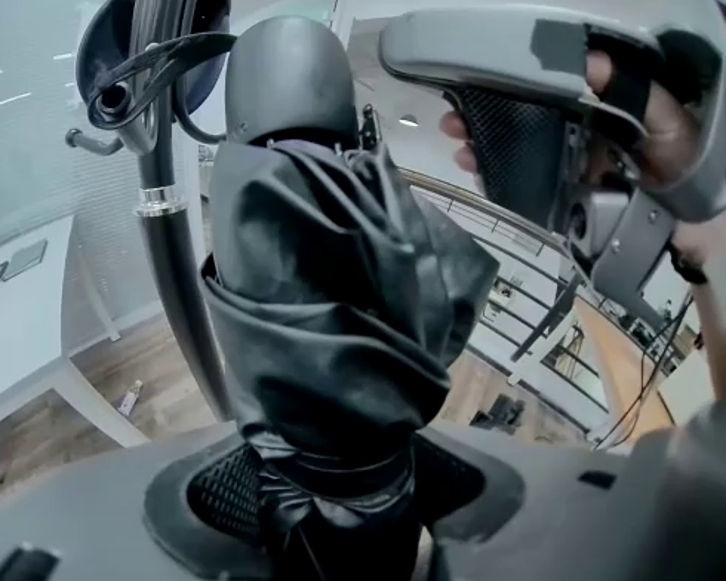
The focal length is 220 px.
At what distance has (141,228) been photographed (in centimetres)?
14.3

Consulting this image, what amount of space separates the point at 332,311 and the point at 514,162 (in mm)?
119

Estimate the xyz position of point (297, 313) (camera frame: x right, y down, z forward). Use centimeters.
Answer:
(-1.9, 0.7, 6.2)

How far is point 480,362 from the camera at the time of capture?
161.1 cm

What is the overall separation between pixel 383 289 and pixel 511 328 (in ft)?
6.365

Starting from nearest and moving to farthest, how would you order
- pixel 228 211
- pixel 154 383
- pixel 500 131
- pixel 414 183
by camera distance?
1. pixel 228 211
2. pixel 500 131
3. pixel 154 383
4. pixel 414 183

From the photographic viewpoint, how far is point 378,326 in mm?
68

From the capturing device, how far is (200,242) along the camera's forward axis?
1.239 meters

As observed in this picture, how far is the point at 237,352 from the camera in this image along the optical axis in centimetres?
6.4

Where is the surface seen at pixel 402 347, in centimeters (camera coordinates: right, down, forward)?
(1.3, 1.8, 7.1)

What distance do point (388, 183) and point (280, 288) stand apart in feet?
0.158

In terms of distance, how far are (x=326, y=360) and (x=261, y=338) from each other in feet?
0.069

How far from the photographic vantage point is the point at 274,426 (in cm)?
6.9

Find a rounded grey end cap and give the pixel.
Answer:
[289, 74]

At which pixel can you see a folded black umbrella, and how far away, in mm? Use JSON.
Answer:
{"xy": [334, 295], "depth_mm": 69}

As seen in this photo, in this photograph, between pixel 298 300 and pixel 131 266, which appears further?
pixel 131 266

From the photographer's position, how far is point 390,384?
0.237 feet

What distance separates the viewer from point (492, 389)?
1403 millimetres

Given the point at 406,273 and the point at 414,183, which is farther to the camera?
the point at 414,183
